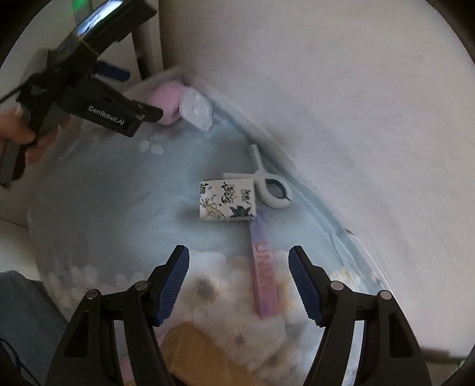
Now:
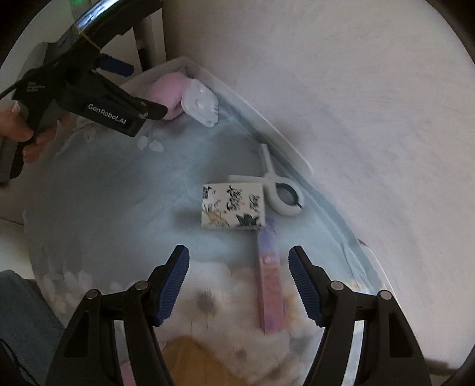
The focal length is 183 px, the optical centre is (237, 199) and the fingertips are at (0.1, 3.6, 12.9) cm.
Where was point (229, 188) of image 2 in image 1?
[223, 184]
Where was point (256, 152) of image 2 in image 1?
[247, 151]
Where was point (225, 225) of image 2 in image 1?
[221, 216]
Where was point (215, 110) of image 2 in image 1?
[209, 115]
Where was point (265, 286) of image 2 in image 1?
[259, 273]
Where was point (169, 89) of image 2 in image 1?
[167, 96]
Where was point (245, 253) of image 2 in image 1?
[240, 242]
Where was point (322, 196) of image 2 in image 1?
[308, 190]
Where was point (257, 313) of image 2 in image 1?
[252, 298]
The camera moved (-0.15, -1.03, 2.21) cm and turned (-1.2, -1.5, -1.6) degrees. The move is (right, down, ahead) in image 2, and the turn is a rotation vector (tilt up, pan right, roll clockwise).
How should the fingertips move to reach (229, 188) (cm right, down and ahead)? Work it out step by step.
In image 1: (223, 184)
Lens distortion: small
Without the rotation = (223, 184) rotated by (1.2, 1.5, 1.6) degrees = (228, 180)
Disparity in y = 180 - 188 = -8 px, too small to triangulate
Depth by eye ≈ 17.9 cm
Right of the camera = (x - centre x) × depth / focal length = (229 - 237) × 17.9 / 183 = -0.8 cm
Down from the camera = (y - centre y) × depth / focal length = (188 - 199) × 17.9 / 183 = -1.1 cm
From the fingertips = (right, down, depth) - fingertips = (-0.8, -1.1, 17.9) - (0.1, 3.6, 12.9) = (-0.9, -4.7, 5.0) cm
Between the fingers? no
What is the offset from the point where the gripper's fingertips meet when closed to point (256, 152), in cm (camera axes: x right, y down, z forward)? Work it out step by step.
In image 1: (247, 151)
Lens distortion: small
Without the rotation = (247, 151) rotated by (1.2, 1.5, 1.6) degrees = (253, 147)
Disparity in y = 147 - 152 = -5 px, too small to triangulate
Depth by eye ≈ 21.7 cm
Right of the camera ≈ 2.4 cm
Down from the camera ≈ -5.8 cm
From the fingertips = (right, down, depth) - fingertips = (2.4, -5.8, 21.7) - (0.1, 3.6, 12.9) = (2.3, -9.4, 8.8) cm
Between the fingers? no
